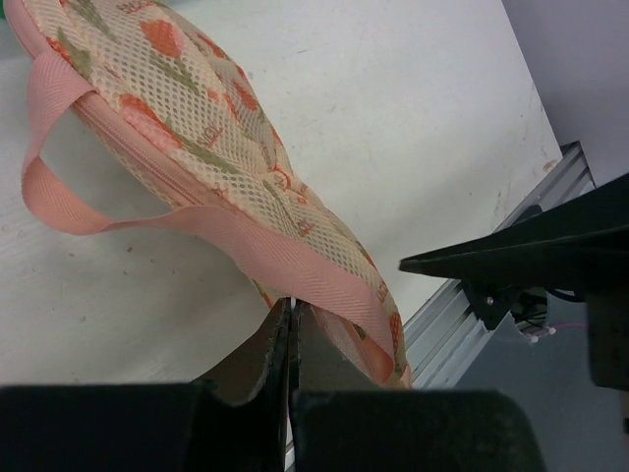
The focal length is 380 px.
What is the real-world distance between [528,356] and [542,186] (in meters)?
0.24

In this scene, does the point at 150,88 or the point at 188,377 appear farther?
the point at 188,377

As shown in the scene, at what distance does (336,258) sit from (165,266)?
0.16m

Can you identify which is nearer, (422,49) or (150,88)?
(150,88)

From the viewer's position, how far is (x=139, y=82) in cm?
15.5

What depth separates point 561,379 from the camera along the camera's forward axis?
1.697 feet

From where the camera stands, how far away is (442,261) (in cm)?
15.2

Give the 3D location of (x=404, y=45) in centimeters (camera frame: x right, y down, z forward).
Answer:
(9.3, -21.6, 42.4)

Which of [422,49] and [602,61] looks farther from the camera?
[602,61]

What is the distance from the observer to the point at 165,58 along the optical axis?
0.17 meters

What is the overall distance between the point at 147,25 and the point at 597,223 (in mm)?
192

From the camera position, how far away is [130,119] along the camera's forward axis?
0.14m

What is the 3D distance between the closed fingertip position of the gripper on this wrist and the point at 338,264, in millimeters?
21

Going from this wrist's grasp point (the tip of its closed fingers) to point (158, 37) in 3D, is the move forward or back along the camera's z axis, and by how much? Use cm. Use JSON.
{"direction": "forward", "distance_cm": 2.1}

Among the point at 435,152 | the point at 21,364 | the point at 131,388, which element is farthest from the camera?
the point at 435,152

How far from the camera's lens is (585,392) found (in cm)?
54.4

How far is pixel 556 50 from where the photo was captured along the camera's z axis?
583 millimetres

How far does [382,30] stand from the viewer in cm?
40.8

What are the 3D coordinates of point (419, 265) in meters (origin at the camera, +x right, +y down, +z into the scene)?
(0.042, 0.011, 0.163)

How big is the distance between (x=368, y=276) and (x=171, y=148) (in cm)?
9.1

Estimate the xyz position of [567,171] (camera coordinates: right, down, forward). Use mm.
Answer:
(390, -107, 599)

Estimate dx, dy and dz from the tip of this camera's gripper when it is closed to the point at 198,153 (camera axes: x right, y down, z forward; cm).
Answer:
(-4.1, -5.9, 0.5)

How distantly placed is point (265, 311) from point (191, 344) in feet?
0.20

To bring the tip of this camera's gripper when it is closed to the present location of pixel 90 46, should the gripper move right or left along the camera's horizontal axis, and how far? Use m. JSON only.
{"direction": "left", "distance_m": 0.083}

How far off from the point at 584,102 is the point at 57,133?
69.7 cm

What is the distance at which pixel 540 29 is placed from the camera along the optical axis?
0.58 m

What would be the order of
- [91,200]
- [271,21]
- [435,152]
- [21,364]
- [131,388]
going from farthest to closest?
[435,152]
[271,21]
[91,200]
[21,364]
[131,388]
